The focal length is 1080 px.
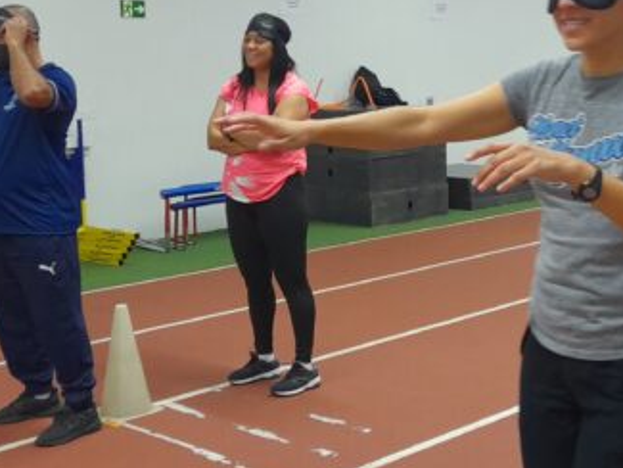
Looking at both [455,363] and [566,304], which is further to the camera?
[455,363]

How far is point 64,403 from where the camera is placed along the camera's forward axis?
5.05 metres

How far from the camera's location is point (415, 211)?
10570 millimetres

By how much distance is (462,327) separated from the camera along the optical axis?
21.1 feet

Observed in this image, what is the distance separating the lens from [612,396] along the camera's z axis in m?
2.03

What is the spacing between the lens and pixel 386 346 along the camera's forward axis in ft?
19.9

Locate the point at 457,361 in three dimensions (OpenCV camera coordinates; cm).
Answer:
(77, 67, 570)

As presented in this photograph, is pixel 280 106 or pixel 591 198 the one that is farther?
pixel 280 106

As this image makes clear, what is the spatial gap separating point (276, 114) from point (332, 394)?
1.39 meters

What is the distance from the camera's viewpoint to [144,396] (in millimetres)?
5158

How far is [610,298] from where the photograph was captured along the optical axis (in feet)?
6.72

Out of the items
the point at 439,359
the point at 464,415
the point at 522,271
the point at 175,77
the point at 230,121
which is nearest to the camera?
the point at 230,121

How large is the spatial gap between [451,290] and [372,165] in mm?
2951

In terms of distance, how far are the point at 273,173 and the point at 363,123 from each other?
8.56ft

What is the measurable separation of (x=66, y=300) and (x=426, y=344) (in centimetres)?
213

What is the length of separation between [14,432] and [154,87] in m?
5.21

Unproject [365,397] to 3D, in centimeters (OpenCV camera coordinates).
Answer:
(26, 78, 517)

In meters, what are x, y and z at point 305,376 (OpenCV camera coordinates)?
(-0.02, 0.69, 5.31)

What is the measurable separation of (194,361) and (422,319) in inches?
58.0

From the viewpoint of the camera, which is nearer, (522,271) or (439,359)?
(439,359)

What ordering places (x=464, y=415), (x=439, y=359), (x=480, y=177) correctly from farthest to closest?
(x=439, y=359), (x=464, y=415), (x=480, y=177)

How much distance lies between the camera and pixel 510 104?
241 cm

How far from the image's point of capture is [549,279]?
2176 millimetres
